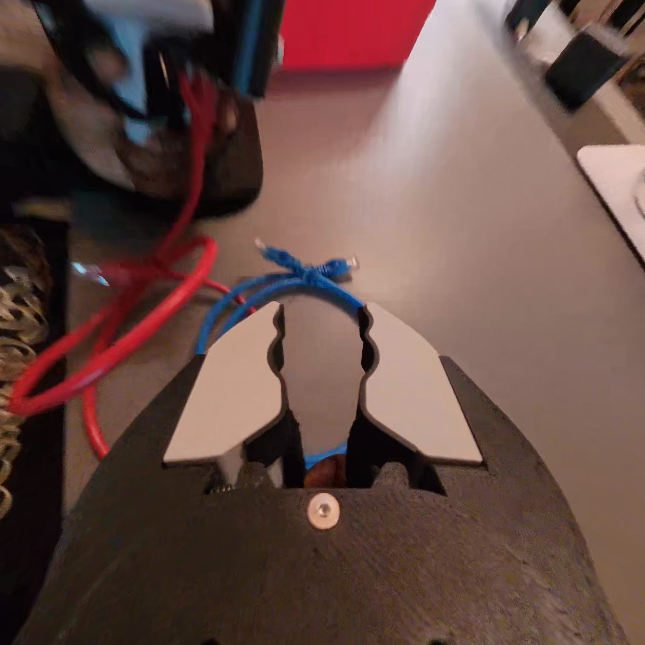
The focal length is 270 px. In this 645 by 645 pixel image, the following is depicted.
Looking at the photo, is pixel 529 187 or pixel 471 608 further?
pixel 529 187

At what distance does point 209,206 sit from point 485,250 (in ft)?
0.89

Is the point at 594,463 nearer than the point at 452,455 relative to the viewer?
No

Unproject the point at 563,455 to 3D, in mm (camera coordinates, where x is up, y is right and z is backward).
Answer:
(-110, 198, -225)

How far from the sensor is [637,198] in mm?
346

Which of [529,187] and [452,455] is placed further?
[529,187]

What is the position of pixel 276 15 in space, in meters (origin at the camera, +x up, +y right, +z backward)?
(0.113, -0.017, -0.101)

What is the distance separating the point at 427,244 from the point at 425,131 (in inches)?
6.44

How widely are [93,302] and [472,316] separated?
31.1 cm

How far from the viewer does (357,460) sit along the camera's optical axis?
7.43 inches

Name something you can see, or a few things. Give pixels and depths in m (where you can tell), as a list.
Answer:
- black box (579, 75): 0.390 m
- blue cord (304, 277)
- red bin (350, 29): 0.301 m
- red cord (139, 335)

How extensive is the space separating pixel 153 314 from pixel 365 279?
0.569 ft

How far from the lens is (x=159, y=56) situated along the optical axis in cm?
13.0

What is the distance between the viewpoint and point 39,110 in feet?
0.53

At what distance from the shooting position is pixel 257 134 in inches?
10.50

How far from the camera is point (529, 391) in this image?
9.40 inches

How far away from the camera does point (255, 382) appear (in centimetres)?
8.2

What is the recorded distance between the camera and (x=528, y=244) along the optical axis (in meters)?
0.30
